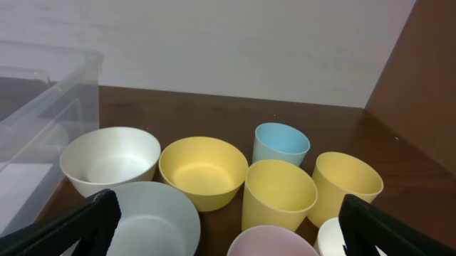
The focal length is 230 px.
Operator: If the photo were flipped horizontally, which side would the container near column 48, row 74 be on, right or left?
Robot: right
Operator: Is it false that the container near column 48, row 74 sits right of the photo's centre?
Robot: yes
